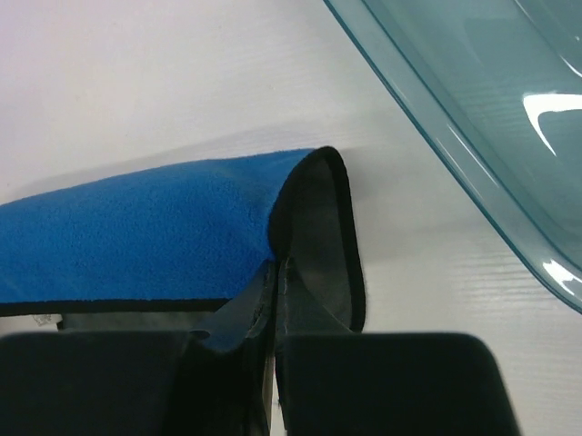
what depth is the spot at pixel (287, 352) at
1.3 inches
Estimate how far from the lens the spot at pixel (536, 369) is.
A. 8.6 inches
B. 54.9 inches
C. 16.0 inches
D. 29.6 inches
A.
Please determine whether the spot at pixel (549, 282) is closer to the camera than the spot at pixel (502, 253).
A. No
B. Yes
B.
